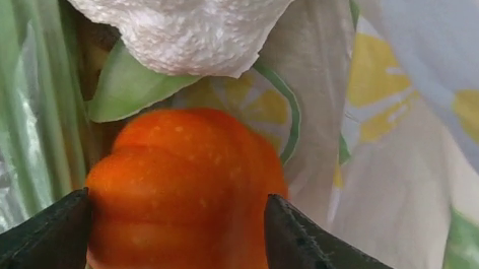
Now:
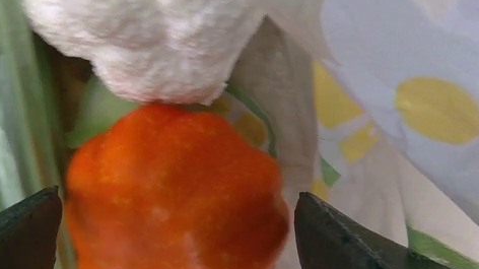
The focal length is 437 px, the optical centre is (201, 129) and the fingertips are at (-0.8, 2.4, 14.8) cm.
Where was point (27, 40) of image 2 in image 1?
[55, 3]
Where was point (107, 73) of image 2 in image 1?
[135, 40]
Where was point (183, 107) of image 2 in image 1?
[211, 79]
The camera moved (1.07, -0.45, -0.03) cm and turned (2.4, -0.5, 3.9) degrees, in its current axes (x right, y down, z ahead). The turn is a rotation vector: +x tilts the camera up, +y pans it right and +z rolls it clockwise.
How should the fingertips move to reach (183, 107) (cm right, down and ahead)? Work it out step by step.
In image 1: (211, 79)
Lens distortion: small
Corrected for the turn = (211, 79) rotated by (-2.4, 0.5, -3.9) degrees = (212, 97)
Shift in x = 212 - 183 = 29 px
Pixels from centre = 212 - 201 = 11 px
Depth = (focal length * move right - pixels from centre * move ahead) / shift = (437 * 1.07 - 11 * (-0.03)) / 29 = (467.59 - (-0.33)) / 29 = 467.92 / 29 = 16.1 cm
Right of the camera = (x - centre x) * depth / focal length = (183 - 201) * 16.1 / 437 = -0.7 cm
Down from the camera = (y - centre y) * depth / focal length = (107 - 129) * 16.1 / 437 = -0.8 cm
Offset = (right, down, depth) - fingertips = (-0.7, -0.8, 16.1) - (-0.8, 2.4, 14.8) = (0.1, -3.2, 1.3) cm
Between the fingers? no
